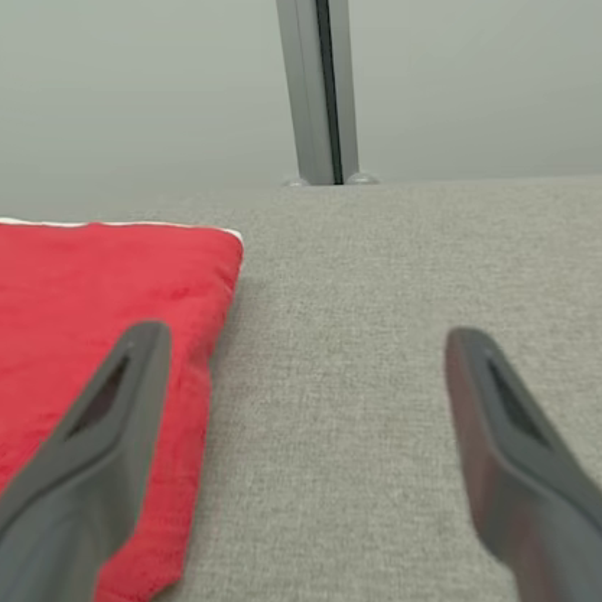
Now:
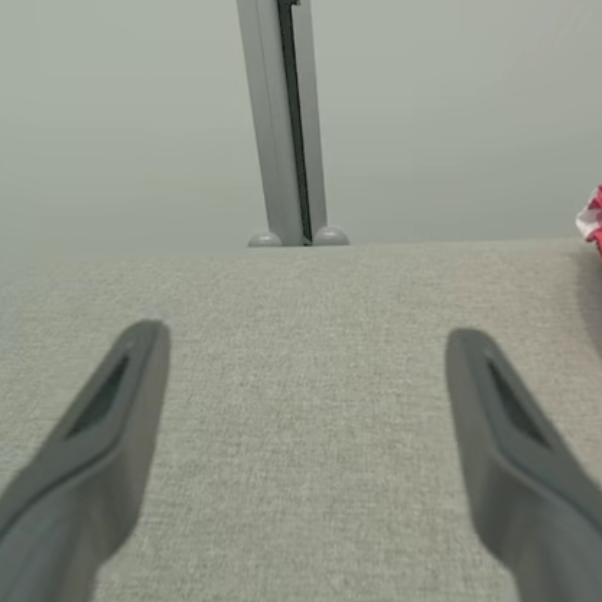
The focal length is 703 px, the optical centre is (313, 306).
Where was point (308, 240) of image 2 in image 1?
[340, 182]
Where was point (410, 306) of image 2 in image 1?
[456, 237]
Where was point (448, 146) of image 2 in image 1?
[484, 87]
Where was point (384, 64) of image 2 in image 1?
[419, 2]
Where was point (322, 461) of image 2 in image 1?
[374, 383]
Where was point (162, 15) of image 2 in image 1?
out of view
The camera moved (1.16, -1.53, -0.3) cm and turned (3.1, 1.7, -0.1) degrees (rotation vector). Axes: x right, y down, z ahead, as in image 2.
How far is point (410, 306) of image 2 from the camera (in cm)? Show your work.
In image 1: (456, 237)
Lens distortion: small
Without the rotation = (456, 237) rotated by (-3.1, -1.7, 0.1) degrees = (434, 276)
Disparity in y = 276 - 306 = -30 px
Pixels from centre = 276 - 306 = -30 px
Depth = (focal length * move down - pixels from centre * move ahead) / disparity = (703 * (-1.53) - (-30) * (-0.3)) / (-30) = (-1075.59 - 9) / (-30) = -1084.59 / (-30) = 36.2 cm
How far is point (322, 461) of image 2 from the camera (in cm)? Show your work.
In image 1: (374, 383)
Lens distortion: small
Without the rotation = (374, 383) rotated by (-3.1, -1.7, 0.1) degrees = (353, 422)
Disparity in y = 422 - 461 = -39 px
Pixels from centre = 422 - 306 = 116 px
Depth = (focal length * move down - pixels from centre * move ahead) / disparity = (703 * (-1.53) - 116 * (-0.3)) / (-39) = (-1075.59 - (-34.8)) / (-39) = -1040.79 / (-39) = 26.7 cm
